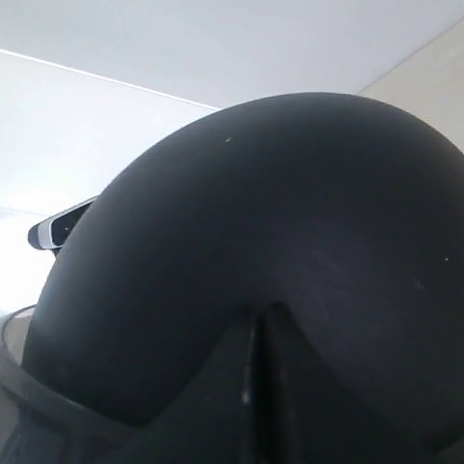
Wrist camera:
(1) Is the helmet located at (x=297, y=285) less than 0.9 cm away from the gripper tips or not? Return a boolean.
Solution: false
